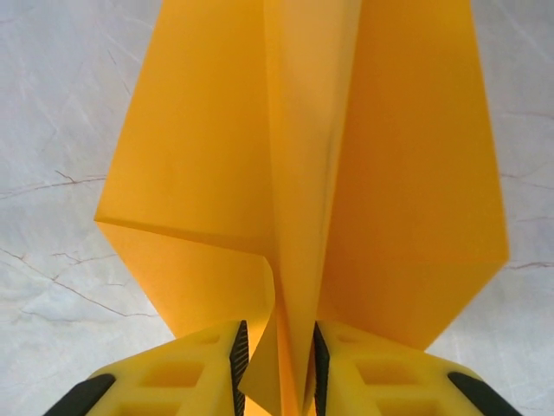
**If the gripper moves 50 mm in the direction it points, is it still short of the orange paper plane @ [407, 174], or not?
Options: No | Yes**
No

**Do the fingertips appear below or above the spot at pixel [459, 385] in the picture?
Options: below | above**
above

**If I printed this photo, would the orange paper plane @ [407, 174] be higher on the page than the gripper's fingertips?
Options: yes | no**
yes

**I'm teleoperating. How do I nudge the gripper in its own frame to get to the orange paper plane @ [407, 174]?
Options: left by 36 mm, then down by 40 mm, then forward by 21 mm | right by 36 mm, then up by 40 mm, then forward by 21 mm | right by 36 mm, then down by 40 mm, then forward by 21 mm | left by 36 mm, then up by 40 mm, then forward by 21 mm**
right by 36 mm, then up by 40 mm, then forward by 21 mm

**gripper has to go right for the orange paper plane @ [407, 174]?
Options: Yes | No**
Yes

